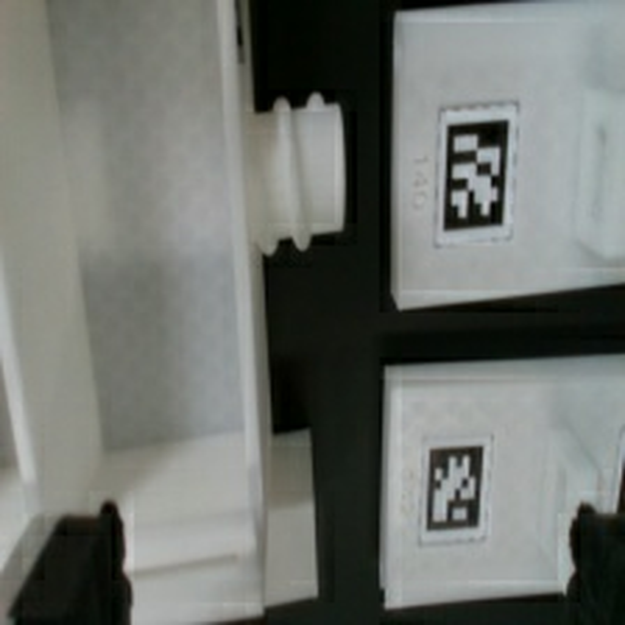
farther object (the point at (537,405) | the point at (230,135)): the point at (537,405)
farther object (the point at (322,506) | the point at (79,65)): the point at (322,506)
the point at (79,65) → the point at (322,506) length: 12.3 cm
